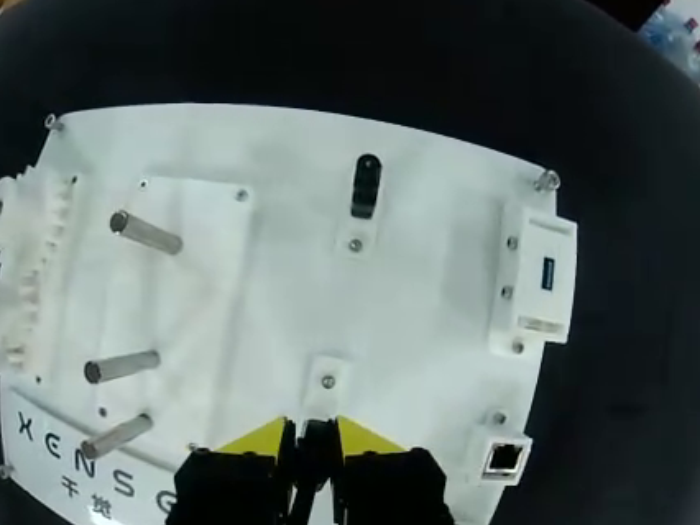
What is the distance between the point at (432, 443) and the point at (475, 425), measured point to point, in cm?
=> 1.9
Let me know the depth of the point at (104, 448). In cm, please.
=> 8.6
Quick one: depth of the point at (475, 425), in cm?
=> 12.5
